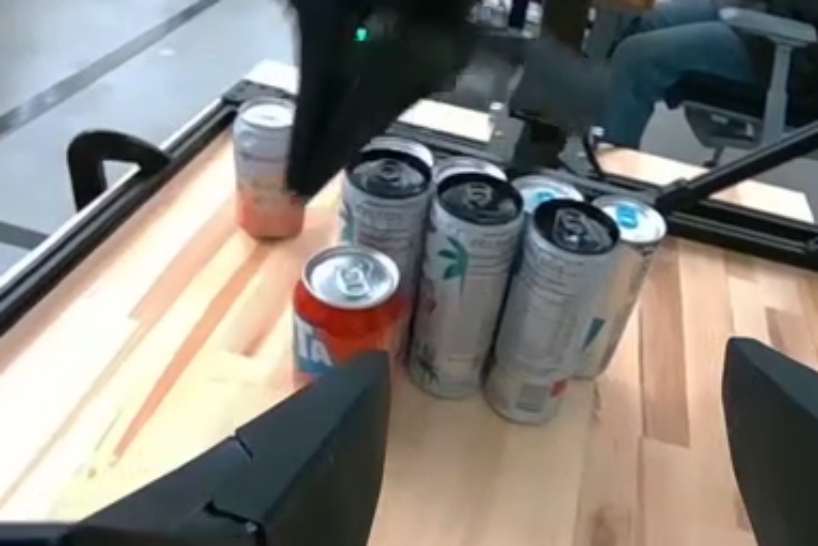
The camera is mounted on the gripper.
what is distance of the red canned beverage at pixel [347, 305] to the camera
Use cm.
38.1cm
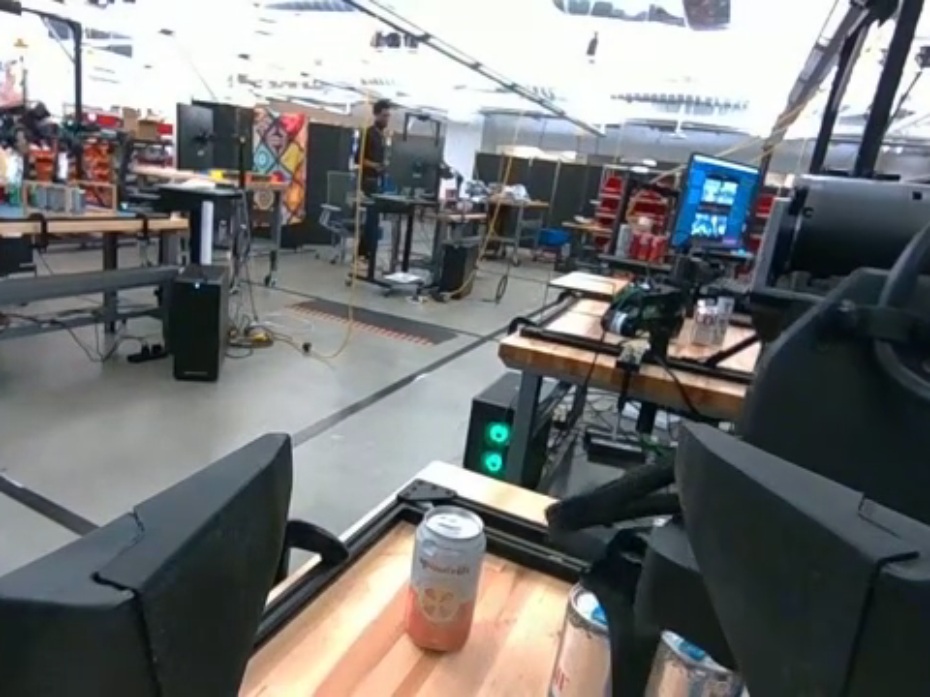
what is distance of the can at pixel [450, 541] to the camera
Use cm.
55.9cm
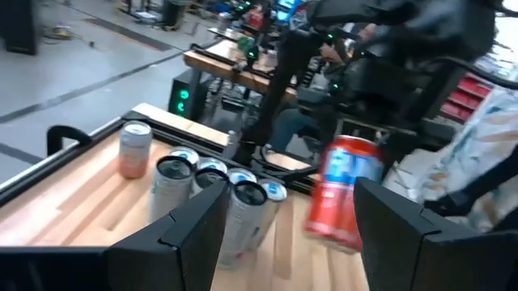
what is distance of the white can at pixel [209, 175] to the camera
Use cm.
39.6cm
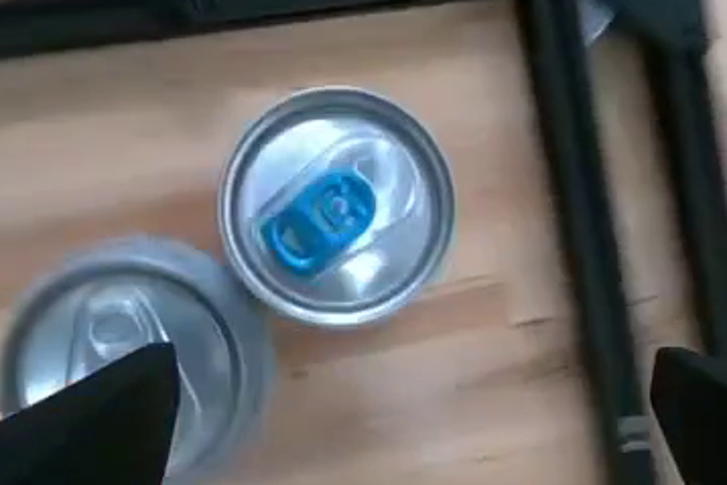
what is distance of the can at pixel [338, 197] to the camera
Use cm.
14.4cm
